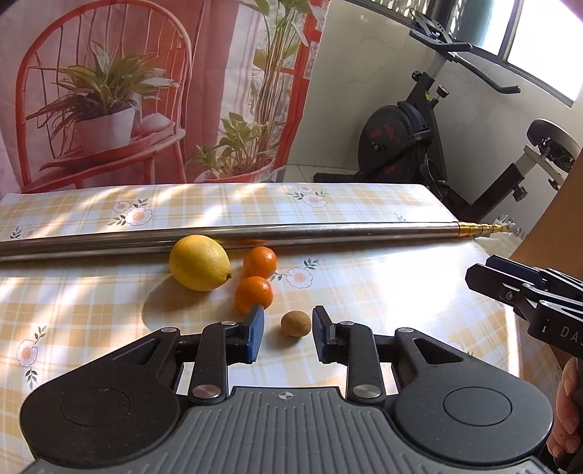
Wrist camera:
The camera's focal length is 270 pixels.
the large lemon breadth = 2 in.
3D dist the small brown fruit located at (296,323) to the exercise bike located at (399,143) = 44 in.
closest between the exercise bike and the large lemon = The large lemon.
